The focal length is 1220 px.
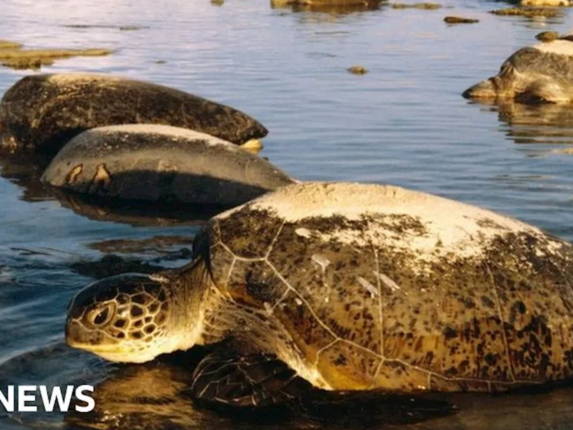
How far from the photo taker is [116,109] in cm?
1218

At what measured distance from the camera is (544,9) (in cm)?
3135

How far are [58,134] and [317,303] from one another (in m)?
6.91

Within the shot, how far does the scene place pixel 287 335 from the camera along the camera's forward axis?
5.97 meters

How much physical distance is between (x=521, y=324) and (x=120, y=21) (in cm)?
2095

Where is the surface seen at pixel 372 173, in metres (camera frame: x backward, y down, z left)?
(-11.20, -0.38, -0.79)

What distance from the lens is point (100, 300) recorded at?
5915 millimetres

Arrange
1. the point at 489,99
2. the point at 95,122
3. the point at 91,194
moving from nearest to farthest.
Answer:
1. the point at 91,194
2. the point at 95,122
3. the point at 489,99

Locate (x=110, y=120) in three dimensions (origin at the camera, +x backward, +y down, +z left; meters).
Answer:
(-12.08, -0.94, 1.75)

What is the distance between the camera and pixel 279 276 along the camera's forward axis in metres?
6.00

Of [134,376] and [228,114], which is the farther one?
[228,114]

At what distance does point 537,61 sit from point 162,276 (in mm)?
11341

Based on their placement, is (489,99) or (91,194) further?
(489,99)

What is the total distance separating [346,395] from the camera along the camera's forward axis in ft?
19.3

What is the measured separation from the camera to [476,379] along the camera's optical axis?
591 centimetres

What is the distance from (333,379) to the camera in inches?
232

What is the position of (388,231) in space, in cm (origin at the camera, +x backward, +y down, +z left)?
(-615, 8, -52)

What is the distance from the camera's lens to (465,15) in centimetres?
2945

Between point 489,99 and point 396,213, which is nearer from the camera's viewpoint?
point 396,213

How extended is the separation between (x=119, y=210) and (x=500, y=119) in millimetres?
6378

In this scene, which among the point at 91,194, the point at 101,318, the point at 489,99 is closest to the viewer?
the point at 101,318

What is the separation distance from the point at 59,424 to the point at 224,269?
1166mm

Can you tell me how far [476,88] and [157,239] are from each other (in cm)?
848
